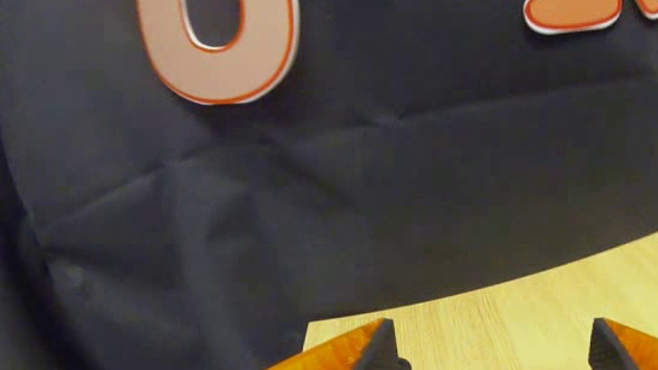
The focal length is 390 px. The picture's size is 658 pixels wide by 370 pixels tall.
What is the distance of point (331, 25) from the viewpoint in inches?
18.63

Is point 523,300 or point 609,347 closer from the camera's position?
point 609,347

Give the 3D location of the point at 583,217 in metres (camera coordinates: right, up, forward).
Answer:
(0.393, -0.064, 0.508)

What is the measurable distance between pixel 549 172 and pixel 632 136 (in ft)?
0.49

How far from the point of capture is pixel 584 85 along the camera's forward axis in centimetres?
42.1

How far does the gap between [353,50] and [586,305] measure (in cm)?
50.3

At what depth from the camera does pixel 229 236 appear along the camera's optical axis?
62.1 cm

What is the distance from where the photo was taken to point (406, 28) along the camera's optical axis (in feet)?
1.49

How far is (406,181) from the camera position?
524mm

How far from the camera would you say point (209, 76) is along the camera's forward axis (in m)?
0.52

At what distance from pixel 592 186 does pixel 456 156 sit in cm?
22.7

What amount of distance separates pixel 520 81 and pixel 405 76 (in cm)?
15.5

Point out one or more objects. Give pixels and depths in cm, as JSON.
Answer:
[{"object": "light wooden table", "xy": [635, 290], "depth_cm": 38.2}]

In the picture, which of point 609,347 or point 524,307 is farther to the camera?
point 524,307

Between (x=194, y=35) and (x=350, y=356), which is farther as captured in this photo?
(x=194, y=35)

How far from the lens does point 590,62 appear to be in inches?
15.97

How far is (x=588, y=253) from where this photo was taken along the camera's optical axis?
20.88 inches

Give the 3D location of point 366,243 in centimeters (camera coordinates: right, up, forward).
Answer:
(5.3, -9.9, 57.8)
